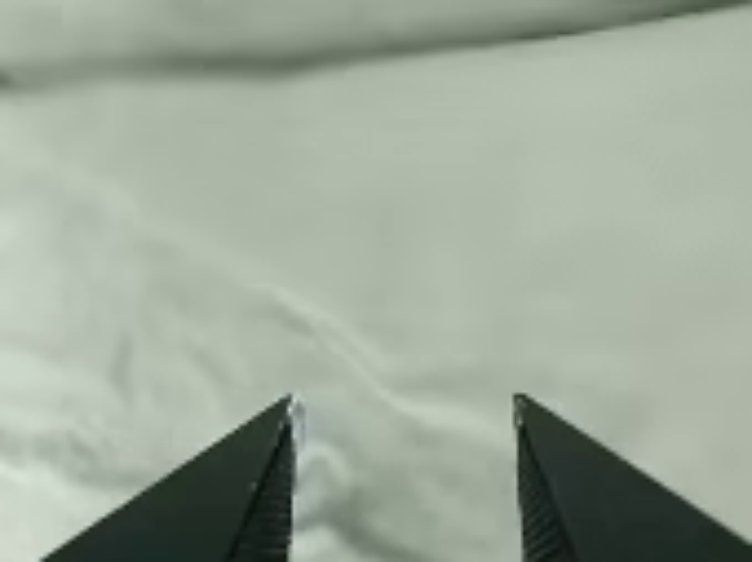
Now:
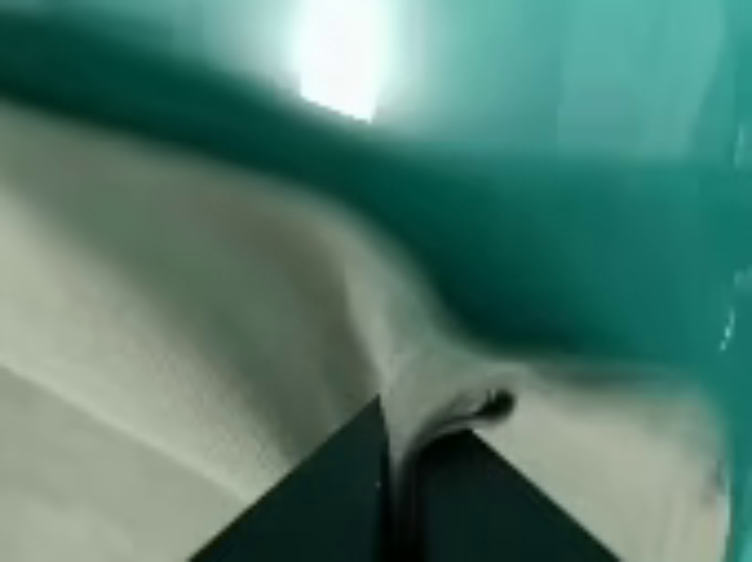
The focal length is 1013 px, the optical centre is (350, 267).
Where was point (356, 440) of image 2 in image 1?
on the gripper
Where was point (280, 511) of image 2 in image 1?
on the gripper
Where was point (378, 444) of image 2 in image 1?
on the gripper
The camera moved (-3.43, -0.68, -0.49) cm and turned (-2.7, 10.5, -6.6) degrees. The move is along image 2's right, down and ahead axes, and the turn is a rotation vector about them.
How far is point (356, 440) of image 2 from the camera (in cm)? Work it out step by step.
Same point in image 1: it moves with the camera, so can't triangulate
Depth ≈ 14.5 cm
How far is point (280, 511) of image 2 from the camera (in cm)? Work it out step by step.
Same point in image 1: it moves with the camera, so can't triangulate
Depth ≈ 12.2 cm
